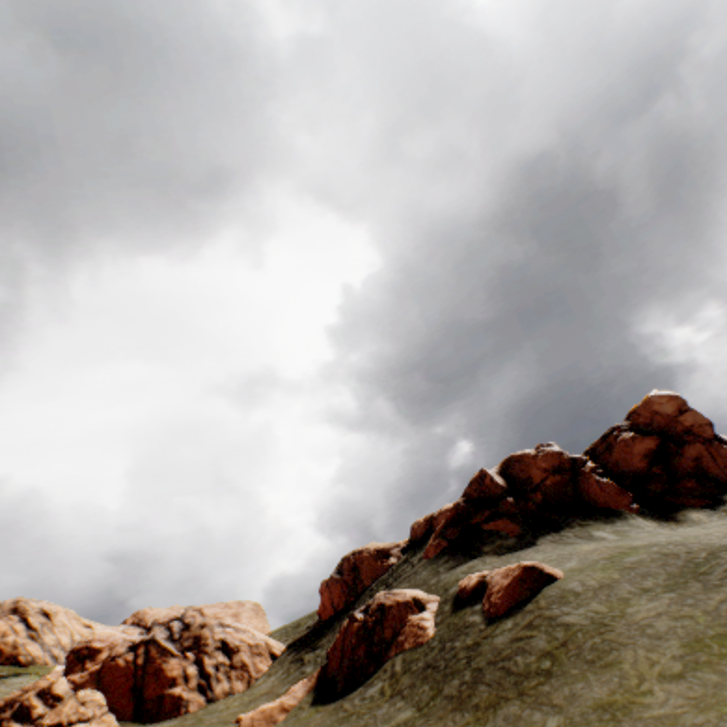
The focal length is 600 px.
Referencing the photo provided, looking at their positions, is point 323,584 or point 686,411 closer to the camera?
point 686,411

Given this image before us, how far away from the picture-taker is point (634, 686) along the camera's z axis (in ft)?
41.8

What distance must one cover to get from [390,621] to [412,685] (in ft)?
17.5

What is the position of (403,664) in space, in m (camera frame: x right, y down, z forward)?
(1.55, 11.47, 21.15)

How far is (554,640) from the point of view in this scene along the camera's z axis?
16315 millimetres

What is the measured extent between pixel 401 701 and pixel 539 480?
15440 mm

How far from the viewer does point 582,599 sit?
17975mm

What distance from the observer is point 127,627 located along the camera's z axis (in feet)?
220

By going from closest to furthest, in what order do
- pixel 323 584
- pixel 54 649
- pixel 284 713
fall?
pixel 284 713
pixel 323 584
pixel 54 649

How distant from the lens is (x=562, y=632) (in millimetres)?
16468

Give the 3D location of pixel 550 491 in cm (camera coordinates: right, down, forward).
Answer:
(1000, 698, 3020)

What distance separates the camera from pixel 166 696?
104 feet

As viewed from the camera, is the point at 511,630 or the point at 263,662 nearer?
the point at 511,630

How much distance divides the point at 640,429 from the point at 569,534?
14364mm

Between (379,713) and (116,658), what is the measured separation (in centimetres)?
2242

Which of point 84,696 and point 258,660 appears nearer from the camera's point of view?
point 84,696

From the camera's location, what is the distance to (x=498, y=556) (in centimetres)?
2676

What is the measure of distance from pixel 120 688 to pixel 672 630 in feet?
99.9

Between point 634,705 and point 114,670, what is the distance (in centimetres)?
3133

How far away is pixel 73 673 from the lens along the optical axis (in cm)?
3486

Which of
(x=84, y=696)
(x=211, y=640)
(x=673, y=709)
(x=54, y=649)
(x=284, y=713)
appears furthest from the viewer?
(x=54, y=649)

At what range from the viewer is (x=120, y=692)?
32.5 m

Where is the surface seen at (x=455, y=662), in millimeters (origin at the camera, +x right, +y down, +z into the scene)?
(3084, 10015, 18446)
